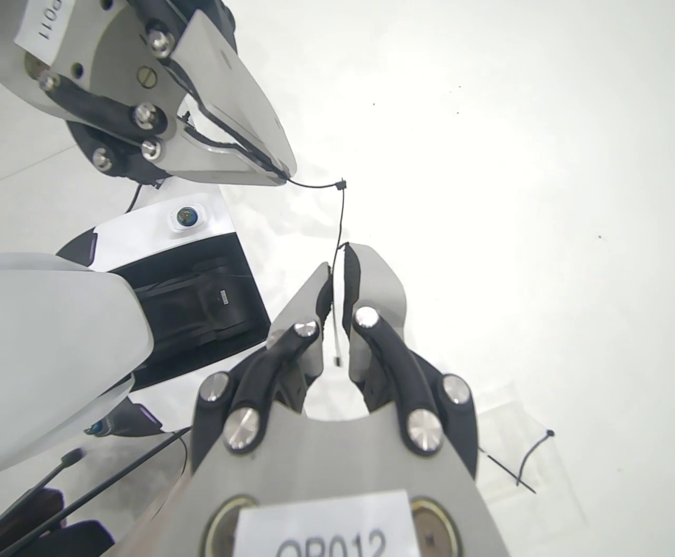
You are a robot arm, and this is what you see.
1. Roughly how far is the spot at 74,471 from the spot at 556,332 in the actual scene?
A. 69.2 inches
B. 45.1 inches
A
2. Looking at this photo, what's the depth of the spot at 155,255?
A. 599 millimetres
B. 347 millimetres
A
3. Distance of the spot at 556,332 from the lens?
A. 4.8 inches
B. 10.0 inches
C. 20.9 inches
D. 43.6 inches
B
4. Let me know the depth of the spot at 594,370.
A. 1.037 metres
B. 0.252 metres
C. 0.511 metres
B
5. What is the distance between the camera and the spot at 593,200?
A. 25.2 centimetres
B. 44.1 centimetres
A
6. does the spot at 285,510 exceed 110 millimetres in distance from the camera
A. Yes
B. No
B
